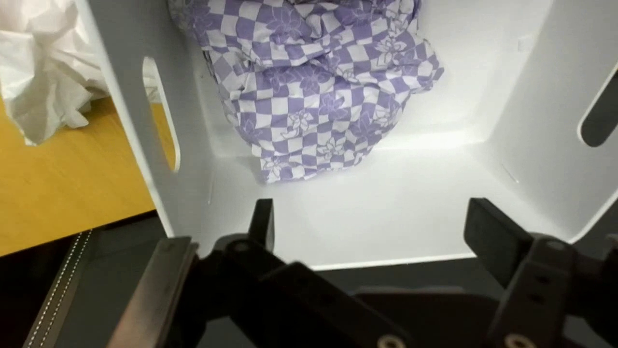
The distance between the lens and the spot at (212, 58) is 0.30 metres.
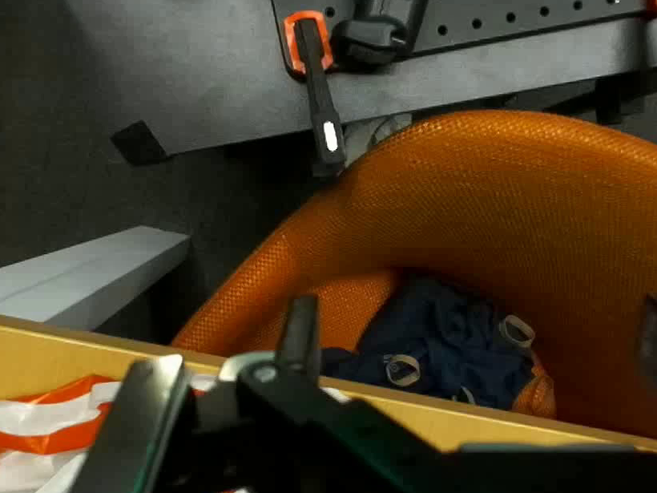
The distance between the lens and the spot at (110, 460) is 0.09 metres.
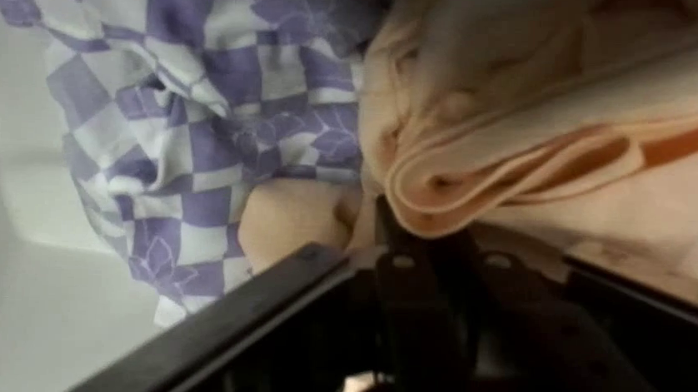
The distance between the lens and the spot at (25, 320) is 0.27 metres.
